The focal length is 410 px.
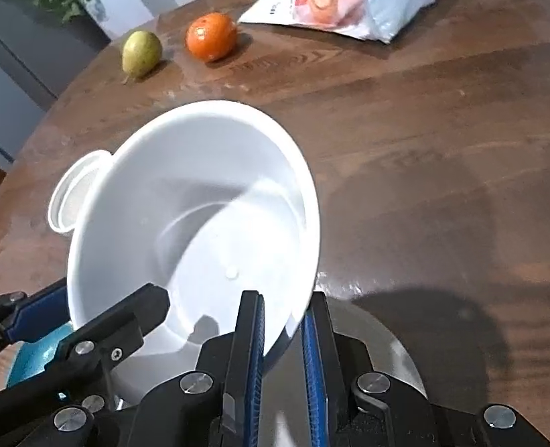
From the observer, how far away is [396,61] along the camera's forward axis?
1.103 ft

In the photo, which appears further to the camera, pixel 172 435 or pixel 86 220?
pixel 86 220

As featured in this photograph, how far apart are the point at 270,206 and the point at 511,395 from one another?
6.30 inches

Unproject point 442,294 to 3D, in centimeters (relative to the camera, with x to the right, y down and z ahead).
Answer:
(9.7, 4.2, 22.4)

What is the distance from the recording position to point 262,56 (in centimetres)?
42.9

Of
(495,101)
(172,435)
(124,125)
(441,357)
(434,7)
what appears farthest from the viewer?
(124,125)

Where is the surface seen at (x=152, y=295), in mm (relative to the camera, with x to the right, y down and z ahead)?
(-49, 29, 158)

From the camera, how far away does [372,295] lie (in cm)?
24.4

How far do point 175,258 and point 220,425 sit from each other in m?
0.12

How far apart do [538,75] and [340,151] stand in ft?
0.58

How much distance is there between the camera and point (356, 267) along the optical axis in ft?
0.85

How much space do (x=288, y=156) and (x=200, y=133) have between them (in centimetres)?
4.9

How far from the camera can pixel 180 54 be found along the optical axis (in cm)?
52.2

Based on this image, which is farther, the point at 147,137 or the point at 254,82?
the point at 254,82

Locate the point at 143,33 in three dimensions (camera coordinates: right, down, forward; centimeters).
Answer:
(-18.0, -25.3, 49.5)

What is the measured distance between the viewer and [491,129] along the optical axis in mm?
261

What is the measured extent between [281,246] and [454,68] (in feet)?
0.80

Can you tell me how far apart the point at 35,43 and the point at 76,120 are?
0.90 metres

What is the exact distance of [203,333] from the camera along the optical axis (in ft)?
0.57

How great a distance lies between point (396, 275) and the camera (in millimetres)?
243

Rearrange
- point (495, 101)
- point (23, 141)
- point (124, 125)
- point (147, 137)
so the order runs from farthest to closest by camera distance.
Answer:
point (23, 141) → point (124, 125) → point (495, 101) → point (147, 137)

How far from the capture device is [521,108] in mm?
257

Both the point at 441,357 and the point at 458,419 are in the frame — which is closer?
the point at 458,419
